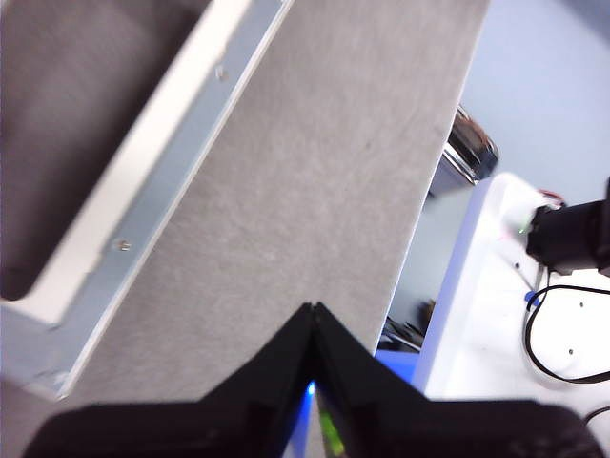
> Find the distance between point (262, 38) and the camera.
Roughly 277 mm from the viewpoint.
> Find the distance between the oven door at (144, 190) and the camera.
Roughly 244 mm from the viewpoint.
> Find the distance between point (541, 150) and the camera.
Roughly 1637 mm from the viewpoint.
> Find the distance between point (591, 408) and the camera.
Roughly 439 mm from the viewpoint.
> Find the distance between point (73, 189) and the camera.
Roughly 268 mm from the viewpoint.
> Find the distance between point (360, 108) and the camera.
Roughly 361 mm from the viewpoint.
